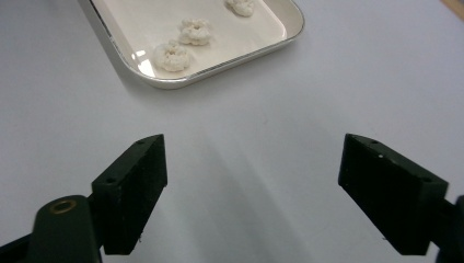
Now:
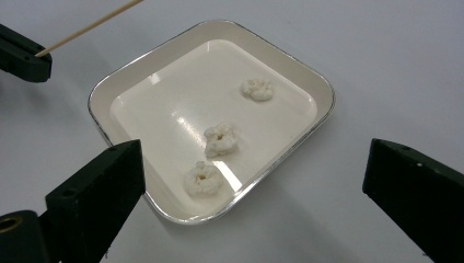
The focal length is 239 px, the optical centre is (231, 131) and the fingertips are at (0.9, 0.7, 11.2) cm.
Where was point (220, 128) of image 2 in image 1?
[198, 21]
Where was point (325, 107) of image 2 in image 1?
[293, 34]
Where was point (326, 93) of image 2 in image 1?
[297, 24]
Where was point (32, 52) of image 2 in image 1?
out of view
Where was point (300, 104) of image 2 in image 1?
[273, 29]
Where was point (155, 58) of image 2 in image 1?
out of view
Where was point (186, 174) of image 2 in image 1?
[157, 47]
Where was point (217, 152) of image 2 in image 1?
[190, 40]
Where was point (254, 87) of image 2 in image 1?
[238, 0]
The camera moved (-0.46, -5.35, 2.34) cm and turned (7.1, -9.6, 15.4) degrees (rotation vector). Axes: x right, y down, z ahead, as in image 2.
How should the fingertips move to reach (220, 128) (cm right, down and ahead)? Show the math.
In image 1: (198, 21)
Lens distortion: small
Without the rotation = (198, 21) rotated by (-7.1, 9.6, -15.4) degrees = (216, 63)
Disparity in y = 63 − 128 = -65 px
Pixels from centre = 63 − 131 = -68 px
Depth = (focal length × move down − pixels from centre × move ahead) / disparity = (239 × (-5.35) − (-68) × 2.34) / (-65) = (-1278.65 − (-159.12)) / (-65) = -1119.53 / (-65) = 17.2 cm
Right of the camera = (x − centre x) × depth / focal length = (220 − 231) × 17.2 / 239 = -0.8 cm
Down from the camera = (y − centre y) × depth / focal length = (128 − 131) × 17.2 / 239 = -0.2 cm
From the fingertips = (right, down, depth) − fingertips = (-0.8, -0.2, 17.2) − (0.9, 0.7, 11.2) = (-1.7, -0.9, 6.0) cm
Would closing now pinch that exact spot? no
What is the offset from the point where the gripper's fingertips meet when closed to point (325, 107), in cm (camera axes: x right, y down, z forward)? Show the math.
In image 1: (293, 34)
Lens distortion: small
Without the rotation = (293, 34) rotated by (-7.1, 9.6, -15.4) degrees = (309, 45)
Disparity in y = 45 − 107 = -62 px
Pixels from centre = 45 − 131 = -86 px
Depth = (focal length × move down − pixels from centre × move ahead) / disparity = (239 × (-5.35) − (-86) × 2.34) / (-62) = (-1278.65 − (-201.24)) / (-62) = -1077.41 / (-62) = 17.4 cm
Right of the camera = (x − centre x) × depth / focal length = (325 − 231) × 17.4 / 239 = 6.8 cm
Down from the camera = (y − centre y) × depth / focal length = (107 − 131) × 17.4 / 239 = -1.7 cm
From the fingertips = (right, down, depth) − fingertips = (6.8, -1.7, 17.4) − (0.9, 0.7, 11.2) = (5.9, -2.4, 6.2) cm
Would closing now pinch that exact spot? no
